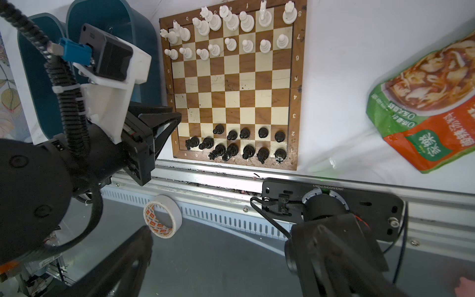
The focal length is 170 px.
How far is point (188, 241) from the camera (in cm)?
40.5
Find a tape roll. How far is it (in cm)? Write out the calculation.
Pixel: (164, 231)
Edge pixels: (150, 200), (175, 232)
Size in the image = sqrt((175 - 150)**2 + (232 - 200)**2) = 41 px
True size ~ 8.9 cm
Depth = focal length * true size / size in the image = 170 * 8.9 / 41 = 36.9 cm
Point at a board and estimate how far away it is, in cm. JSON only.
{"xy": [240, 90], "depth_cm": 26.8}
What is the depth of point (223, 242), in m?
0.369
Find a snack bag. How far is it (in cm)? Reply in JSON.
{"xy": [421, 106], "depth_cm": 19.9}
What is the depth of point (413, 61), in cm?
20.4
